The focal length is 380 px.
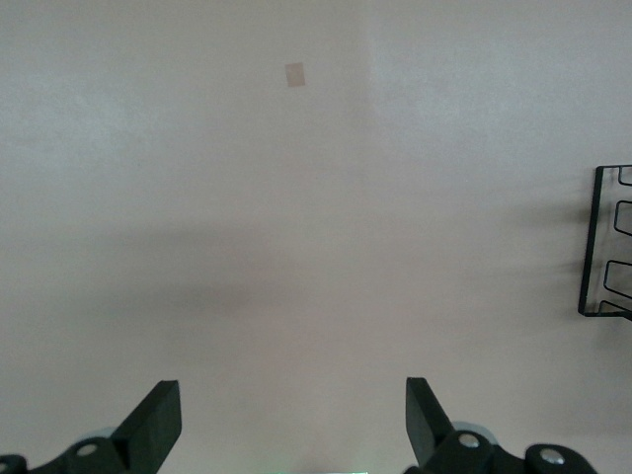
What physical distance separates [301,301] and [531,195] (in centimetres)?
37.1

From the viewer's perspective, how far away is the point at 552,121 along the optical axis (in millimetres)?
528

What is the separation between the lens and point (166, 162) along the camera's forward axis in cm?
54.0

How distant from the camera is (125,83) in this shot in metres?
0.518

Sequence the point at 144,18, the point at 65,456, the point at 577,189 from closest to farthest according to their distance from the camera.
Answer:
the point at 65,456 < the point at 144,18 < the point at 577,189

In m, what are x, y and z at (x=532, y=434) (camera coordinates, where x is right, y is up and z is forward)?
(0.357, -0.324, 0.634)

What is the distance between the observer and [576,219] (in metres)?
0.557

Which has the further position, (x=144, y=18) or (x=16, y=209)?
(x=16, y=209)

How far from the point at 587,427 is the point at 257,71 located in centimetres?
76.3

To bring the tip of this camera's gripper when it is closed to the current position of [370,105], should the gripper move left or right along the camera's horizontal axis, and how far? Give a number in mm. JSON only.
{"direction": "right", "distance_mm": 81}

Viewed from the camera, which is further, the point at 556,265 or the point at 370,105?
the point at 556,265

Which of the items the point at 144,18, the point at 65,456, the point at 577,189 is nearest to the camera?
the point at 65,456

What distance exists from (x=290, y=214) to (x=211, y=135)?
155 mm

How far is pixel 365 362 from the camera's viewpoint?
1.988 ft

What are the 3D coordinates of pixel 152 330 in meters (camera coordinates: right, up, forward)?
(-0.260, -0.139, 0.594)

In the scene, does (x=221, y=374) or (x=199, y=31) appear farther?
(x=221, y=374)

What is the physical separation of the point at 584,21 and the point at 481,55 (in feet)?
0.452

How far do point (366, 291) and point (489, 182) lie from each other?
0.238 m

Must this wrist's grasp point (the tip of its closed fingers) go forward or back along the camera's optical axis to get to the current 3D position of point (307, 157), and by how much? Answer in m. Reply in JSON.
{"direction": "forward", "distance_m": 0.375}

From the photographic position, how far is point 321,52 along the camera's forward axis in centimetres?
50.9

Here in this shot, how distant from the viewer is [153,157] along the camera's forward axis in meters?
0.539

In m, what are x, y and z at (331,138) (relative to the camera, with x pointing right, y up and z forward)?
(0.017, 0.143, 0.533)

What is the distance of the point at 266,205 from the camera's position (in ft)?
1.816

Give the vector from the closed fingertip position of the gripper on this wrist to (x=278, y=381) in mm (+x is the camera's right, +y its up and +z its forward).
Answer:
(-54, -163, 449)

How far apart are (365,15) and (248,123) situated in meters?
0.211

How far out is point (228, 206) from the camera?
1.817ft

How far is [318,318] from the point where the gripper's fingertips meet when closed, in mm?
430
